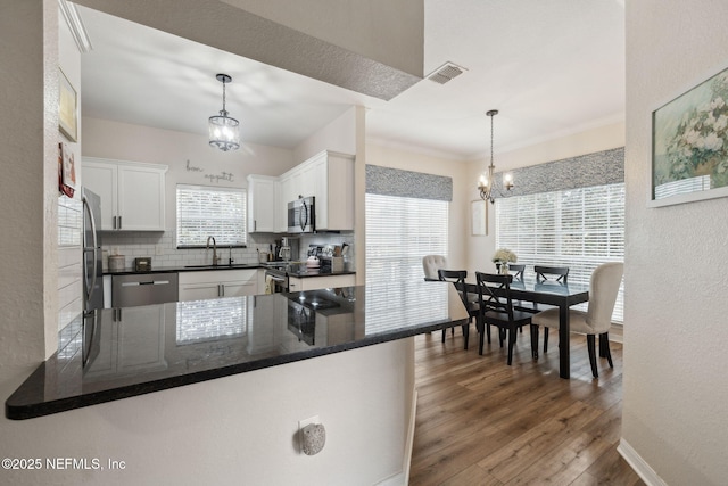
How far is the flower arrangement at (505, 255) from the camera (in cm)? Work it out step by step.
Opposite edges: (492, 256), (517, 257)
Real size ≈ 29.7 cm
Apparent size = √((517 − 492)² + (257 − 256)²) = 25 px
Focal length ≈ 310 px
Distance from the camera = focal length × real size / apparent size = 310 × 29.7 / 25 = 368.3 cm
